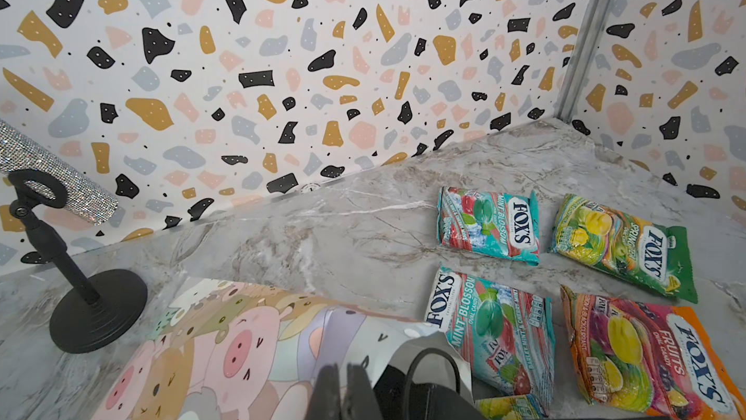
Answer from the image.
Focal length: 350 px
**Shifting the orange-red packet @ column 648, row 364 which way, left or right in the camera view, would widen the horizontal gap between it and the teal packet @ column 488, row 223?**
right

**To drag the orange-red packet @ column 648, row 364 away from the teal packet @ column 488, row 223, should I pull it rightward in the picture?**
yes

